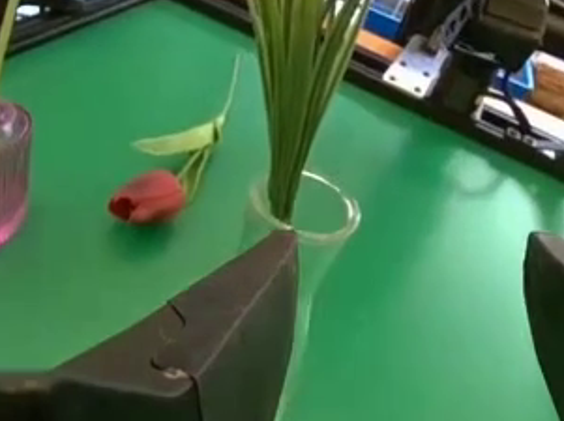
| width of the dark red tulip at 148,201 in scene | 1.8in |
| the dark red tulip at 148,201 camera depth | 15.1in |
